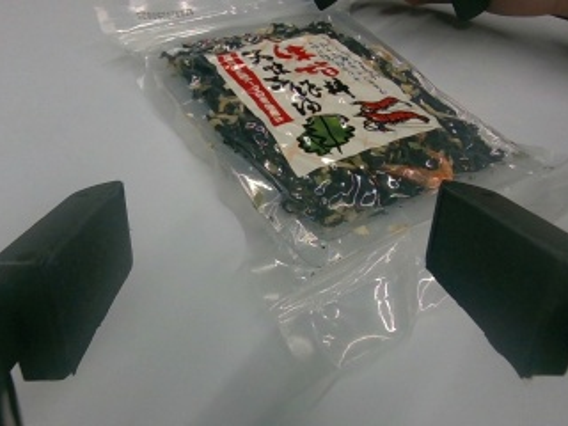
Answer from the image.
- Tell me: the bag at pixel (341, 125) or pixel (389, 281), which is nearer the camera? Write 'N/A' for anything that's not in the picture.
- pixel (389, 281)
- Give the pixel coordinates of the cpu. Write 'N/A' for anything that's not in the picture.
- N/A
